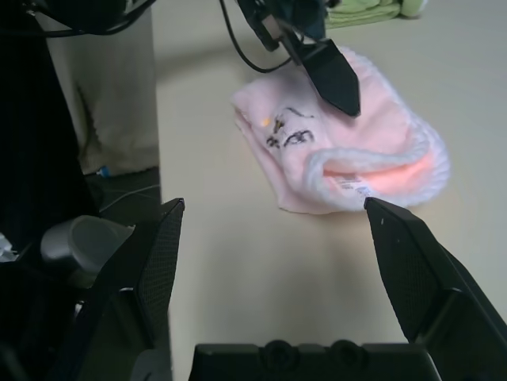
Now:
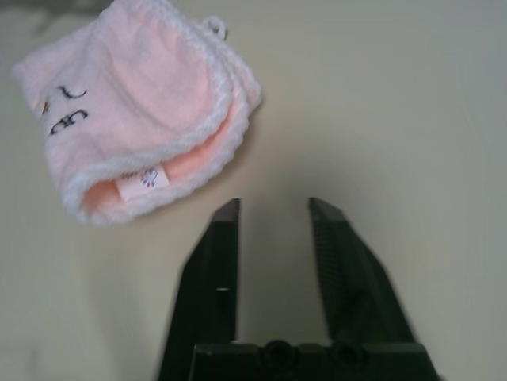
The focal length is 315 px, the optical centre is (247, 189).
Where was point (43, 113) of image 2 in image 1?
[277, 128]
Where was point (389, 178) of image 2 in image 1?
out of view
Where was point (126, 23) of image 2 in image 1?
hidden
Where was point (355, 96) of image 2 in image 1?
out of view
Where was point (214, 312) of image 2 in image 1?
on the gripper
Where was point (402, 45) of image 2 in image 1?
out of view
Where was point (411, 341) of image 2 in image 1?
on the gripper
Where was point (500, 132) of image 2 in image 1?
out of view
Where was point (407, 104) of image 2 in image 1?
out of view
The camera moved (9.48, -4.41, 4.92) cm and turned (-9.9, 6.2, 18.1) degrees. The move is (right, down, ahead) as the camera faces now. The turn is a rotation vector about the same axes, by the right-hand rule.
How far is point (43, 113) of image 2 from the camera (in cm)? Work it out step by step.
Same point in image 1: (277, 128)
Lens distortion: small
Without the rotation = (277, 128) rotated by (9.9, -6.2, -18.1) degrees = (214, 69)
Shift in x = 214 - 43 = 171 px
Pixels from centre = 214 - 247 = -33 px
Depth = (focal length * move right - pixels from centre * move ahead) / shift = (315 * 9.48 - (-33) * 4.92) / 171 = (2986.2 - (-162.36)) / 171 = 3148.56 / 171 = 18.4 cm
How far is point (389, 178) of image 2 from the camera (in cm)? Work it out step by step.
Same point in image 1: out of view, so can't triangulate
Depth by eye: about 16.3 cm
